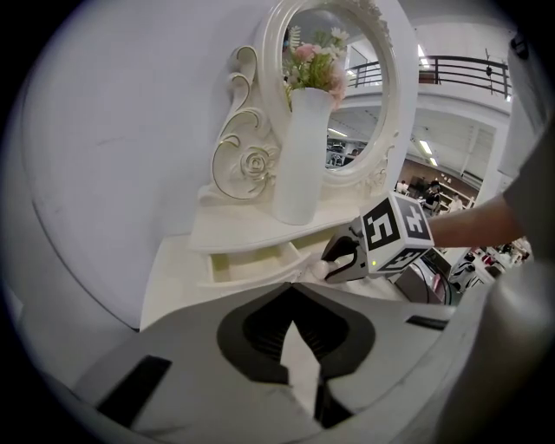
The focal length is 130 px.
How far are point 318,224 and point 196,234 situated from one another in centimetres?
23.5

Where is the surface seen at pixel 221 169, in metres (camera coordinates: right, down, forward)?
(-0.126, -0.096, 0.239)

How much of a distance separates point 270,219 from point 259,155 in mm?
133

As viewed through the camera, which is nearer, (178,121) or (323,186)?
(178,121)

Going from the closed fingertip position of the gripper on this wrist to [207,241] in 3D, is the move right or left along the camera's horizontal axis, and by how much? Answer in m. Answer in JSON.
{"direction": "left", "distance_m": 0.126}

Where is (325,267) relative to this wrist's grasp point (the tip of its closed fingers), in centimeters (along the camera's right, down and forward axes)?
(7.5, 4.8, 13.8)

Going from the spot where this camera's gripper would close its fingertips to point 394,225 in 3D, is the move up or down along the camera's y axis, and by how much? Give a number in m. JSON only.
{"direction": "up", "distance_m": 0.045}

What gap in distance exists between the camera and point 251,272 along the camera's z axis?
0.778 ft

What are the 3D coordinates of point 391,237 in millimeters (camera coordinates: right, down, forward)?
(115, 22, 118)

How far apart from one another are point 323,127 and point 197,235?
0.28m

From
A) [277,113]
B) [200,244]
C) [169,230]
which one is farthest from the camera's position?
[169,230]

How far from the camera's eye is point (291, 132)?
7.83 inches

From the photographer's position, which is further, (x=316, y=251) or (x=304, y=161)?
(x=316, y=251)

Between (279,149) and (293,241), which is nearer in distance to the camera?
(279,149)

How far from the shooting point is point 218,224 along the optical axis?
22.2cm

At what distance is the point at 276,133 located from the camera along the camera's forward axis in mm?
244

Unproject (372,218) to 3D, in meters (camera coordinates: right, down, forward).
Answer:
(0.114, 0.002, 0.152)

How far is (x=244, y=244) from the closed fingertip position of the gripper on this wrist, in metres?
0.11

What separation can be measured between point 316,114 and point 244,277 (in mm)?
312

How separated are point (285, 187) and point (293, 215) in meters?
0.06

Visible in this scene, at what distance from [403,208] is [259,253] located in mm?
252

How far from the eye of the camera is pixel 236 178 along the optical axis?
258mm

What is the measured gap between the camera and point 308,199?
0.24 metres

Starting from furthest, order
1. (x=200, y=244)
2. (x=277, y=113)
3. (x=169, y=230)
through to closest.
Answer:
1. (x=169, y=230)
2. (x=277, y=113)
3. (x=200, y=244)

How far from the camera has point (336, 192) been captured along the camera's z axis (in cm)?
41.4

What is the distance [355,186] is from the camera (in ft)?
1.47

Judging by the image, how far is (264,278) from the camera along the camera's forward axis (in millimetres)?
168
